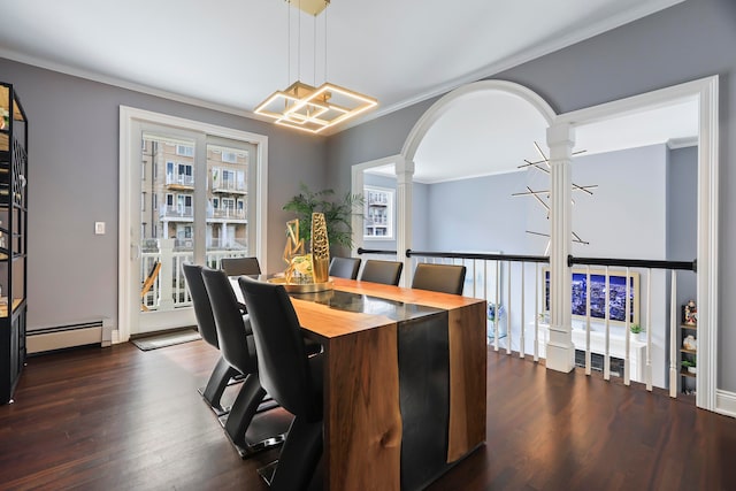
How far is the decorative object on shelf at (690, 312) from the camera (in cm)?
459.0
